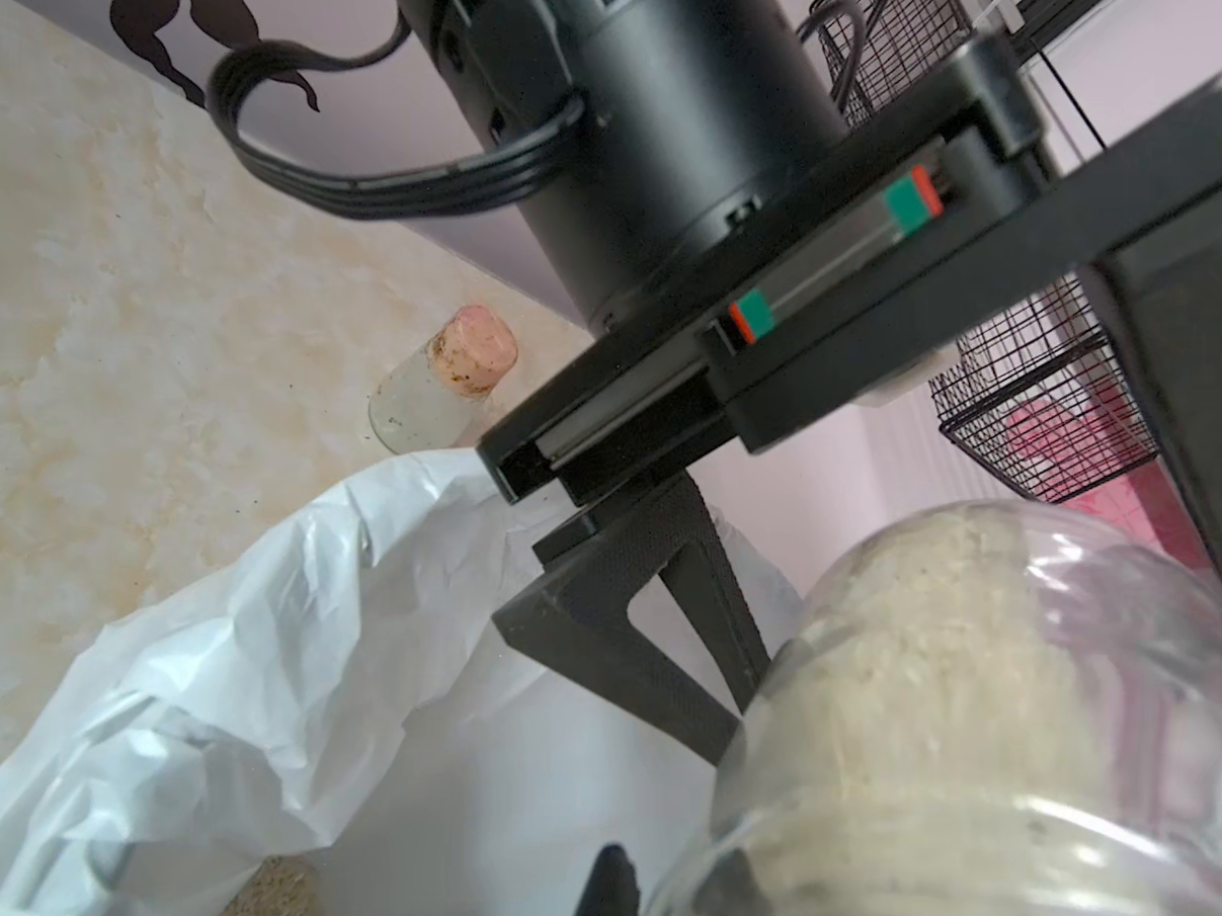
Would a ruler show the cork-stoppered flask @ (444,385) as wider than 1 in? Yes.
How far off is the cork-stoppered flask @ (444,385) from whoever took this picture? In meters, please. Approx. 0.457 m.
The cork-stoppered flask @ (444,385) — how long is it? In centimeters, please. Approx. 12.4 cm.
